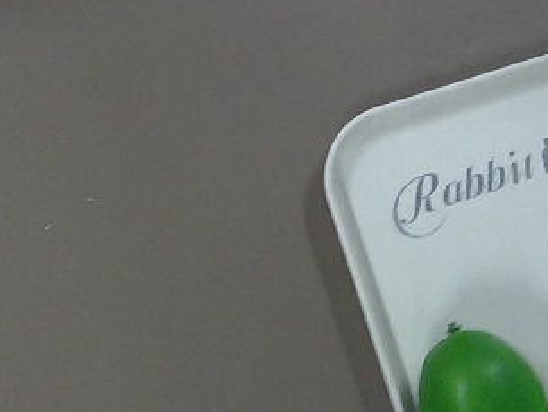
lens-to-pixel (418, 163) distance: 394 mm
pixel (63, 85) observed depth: 384 mm
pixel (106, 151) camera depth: 381 mm
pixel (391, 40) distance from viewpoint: 403 mm
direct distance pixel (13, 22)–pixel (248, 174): 131 mm
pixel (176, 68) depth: 390 mm
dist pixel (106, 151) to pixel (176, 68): 51 mm
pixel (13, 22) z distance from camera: 386 mm
